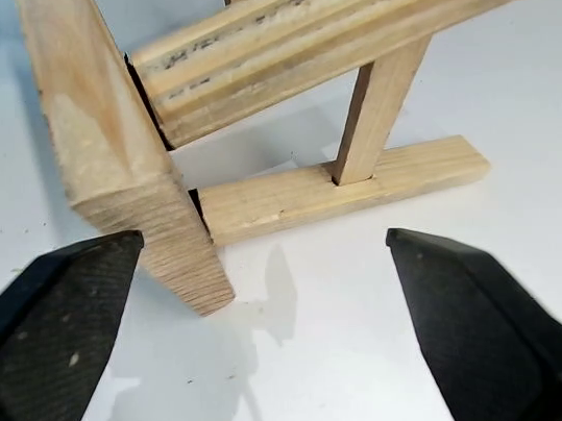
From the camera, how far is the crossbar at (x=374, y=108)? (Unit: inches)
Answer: About 6.4 inches.
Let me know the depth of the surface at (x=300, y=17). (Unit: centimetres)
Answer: It's about 10.3 centimetres away.
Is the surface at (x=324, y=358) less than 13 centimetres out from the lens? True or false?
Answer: false
